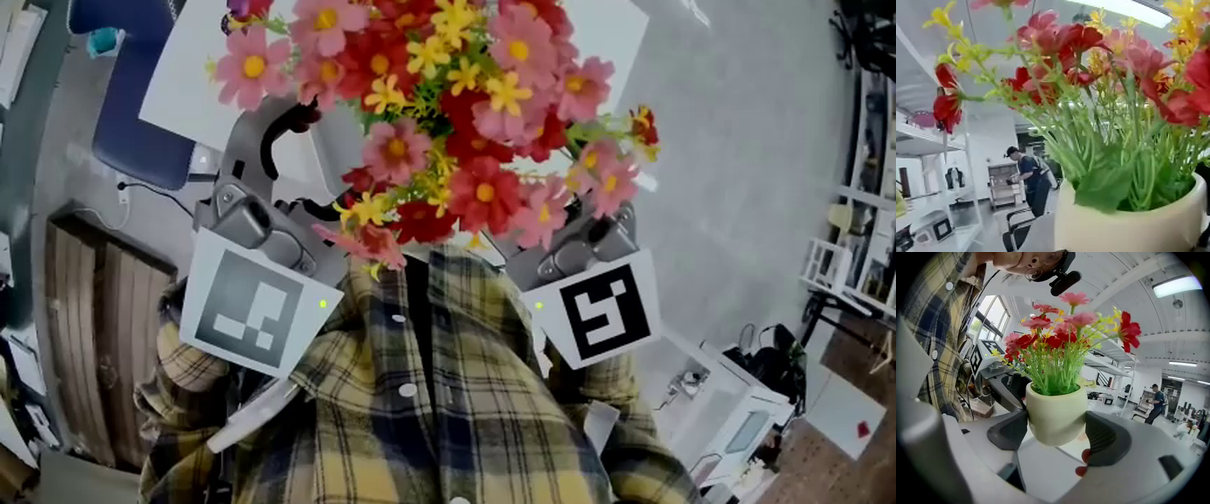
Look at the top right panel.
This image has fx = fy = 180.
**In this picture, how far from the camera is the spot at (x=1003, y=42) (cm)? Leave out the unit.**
277.3

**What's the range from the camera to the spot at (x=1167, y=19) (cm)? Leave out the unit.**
158.1

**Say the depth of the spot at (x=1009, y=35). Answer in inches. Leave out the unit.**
103.5

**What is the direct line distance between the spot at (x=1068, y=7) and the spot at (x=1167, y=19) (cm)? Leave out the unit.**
114.8

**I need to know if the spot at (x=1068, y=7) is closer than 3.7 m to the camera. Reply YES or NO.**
YES

